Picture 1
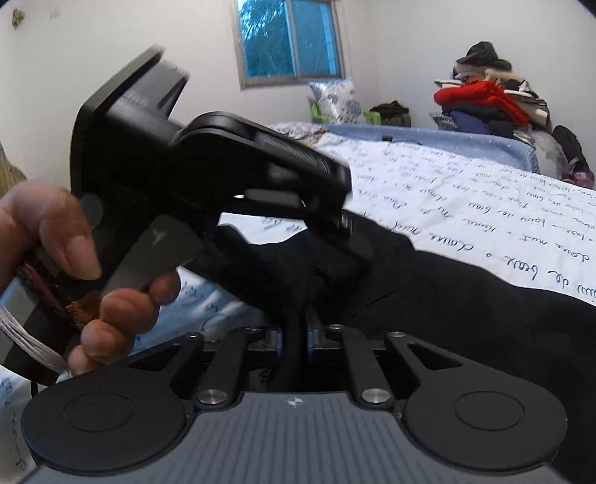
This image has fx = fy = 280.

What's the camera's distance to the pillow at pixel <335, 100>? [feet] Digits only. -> 7.1
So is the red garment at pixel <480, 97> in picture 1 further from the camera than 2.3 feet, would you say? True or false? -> True.
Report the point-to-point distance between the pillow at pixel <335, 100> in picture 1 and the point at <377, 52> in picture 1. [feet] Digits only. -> 3.8
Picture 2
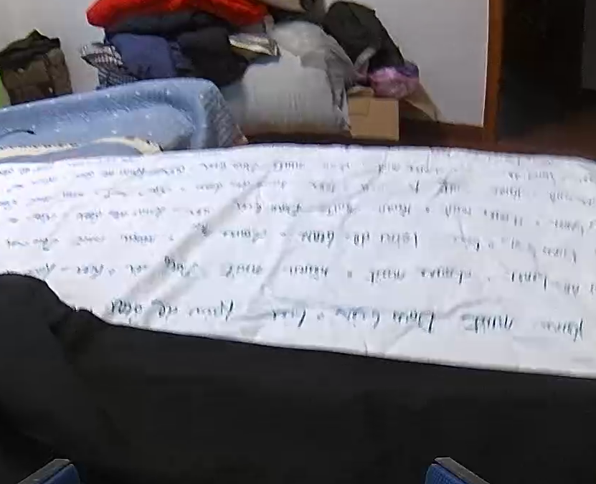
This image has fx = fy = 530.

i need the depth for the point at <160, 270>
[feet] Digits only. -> 1.6
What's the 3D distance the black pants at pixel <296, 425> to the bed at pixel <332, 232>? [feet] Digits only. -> 0.9
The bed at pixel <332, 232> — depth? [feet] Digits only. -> 1.8
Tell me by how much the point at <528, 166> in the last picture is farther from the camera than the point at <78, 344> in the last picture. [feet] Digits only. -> 0.9
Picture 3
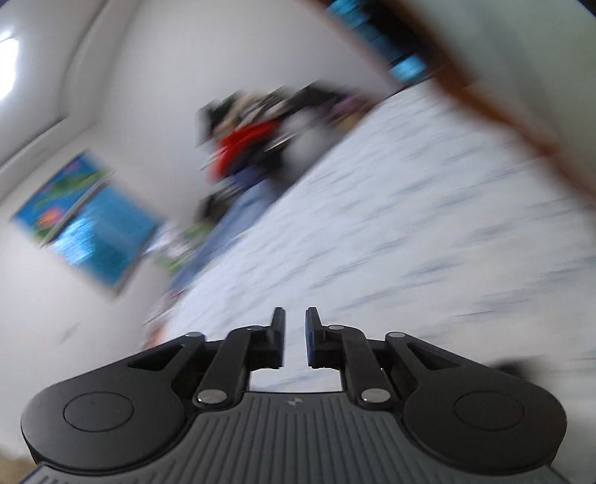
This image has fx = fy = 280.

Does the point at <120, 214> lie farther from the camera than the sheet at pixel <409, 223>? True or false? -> True.
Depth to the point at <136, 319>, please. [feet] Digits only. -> 7.9
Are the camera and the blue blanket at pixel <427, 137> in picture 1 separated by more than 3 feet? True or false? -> True.
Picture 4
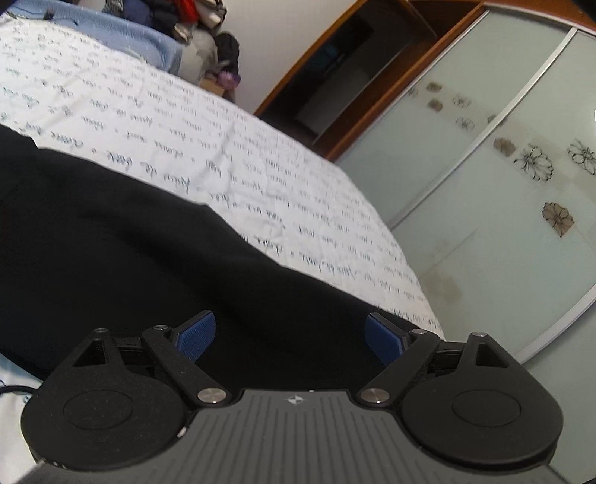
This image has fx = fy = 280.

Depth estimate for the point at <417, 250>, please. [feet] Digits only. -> 3.3
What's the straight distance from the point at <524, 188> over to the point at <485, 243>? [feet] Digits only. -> 0.8
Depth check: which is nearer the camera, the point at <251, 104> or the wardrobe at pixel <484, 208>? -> wardrobe at pixel <484, 208>
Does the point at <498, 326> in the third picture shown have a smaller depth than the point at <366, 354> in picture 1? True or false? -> False.
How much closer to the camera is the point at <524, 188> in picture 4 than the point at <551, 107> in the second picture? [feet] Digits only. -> 7.6
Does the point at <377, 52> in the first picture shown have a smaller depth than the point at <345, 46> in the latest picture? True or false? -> True.
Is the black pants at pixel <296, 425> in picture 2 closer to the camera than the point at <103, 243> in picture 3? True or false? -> True.
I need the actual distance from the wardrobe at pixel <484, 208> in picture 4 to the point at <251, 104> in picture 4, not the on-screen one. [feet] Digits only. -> 7.4
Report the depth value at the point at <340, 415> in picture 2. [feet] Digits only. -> 1.0
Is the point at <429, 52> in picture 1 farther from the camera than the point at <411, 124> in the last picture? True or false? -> True.
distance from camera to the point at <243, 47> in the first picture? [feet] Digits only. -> 6.2
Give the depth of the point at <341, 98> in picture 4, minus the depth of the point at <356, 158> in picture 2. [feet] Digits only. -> 8.8
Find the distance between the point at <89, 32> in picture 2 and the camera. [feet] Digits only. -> 9.0
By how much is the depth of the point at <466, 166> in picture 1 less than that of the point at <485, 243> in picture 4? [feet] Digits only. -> 0.6
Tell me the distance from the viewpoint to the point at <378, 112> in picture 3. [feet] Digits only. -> 1.9
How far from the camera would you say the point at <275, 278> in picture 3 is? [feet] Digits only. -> 1.7
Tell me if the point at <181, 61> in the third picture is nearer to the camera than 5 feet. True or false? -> False.
